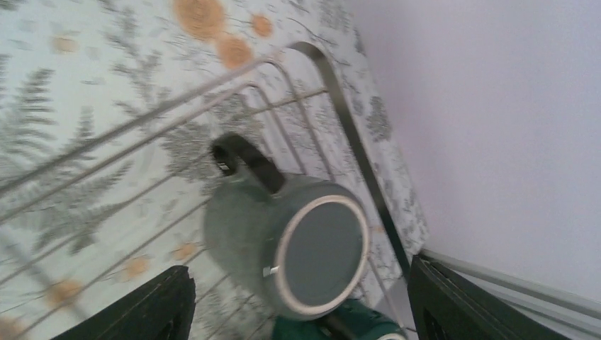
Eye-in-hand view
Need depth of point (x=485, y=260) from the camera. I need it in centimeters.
39.7 cm
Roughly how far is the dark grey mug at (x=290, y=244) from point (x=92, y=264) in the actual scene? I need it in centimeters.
14.7 cm
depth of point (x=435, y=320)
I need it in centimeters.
8.5 cm
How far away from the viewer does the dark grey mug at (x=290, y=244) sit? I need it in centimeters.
16.3 cm
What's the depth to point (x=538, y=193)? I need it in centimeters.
29.4 cm
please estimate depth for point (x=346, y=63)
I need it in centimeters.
32.9 cm
